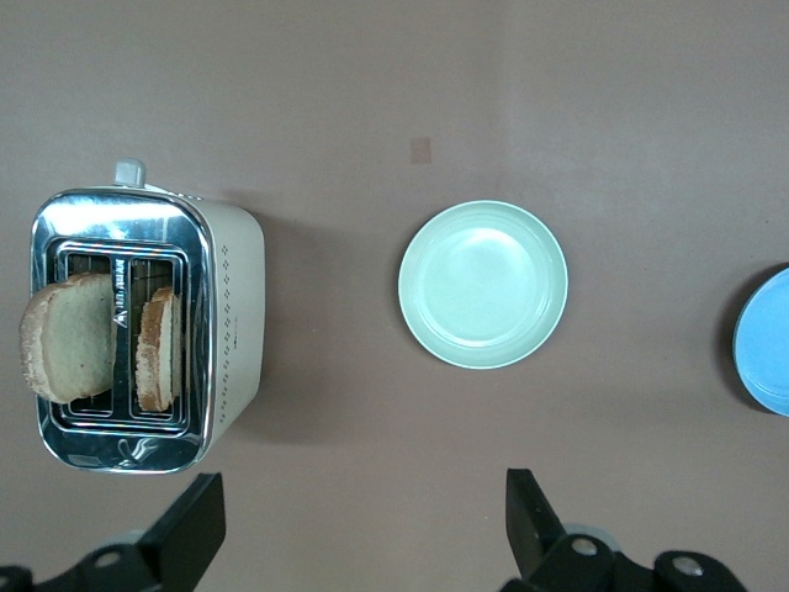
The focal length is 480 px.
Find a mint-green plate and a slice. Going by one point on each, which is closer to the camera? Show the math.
Mint-green plate: pixel (483, 270), depth: about 57.3 cm
Slice: pixel (67, 333), depth: about 37.8 cm
Comparison: 37.8 < 57.3
Closer to the camera: slice
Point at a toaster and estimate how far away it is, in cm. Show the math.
Pixel: (146, 234)
Opposite edges: (147, 185), (147, 471)
Apparent size = 471 - 185 = 286 px
Physical size: about 24.9 cm
Depth = focal length * physical size / apparent size = 480 * 24.9 / 286 = 41.8 cm
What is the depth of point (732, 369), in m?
0.601
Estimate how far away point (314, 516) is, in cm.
62.2
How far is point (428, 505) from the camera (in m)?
0.621
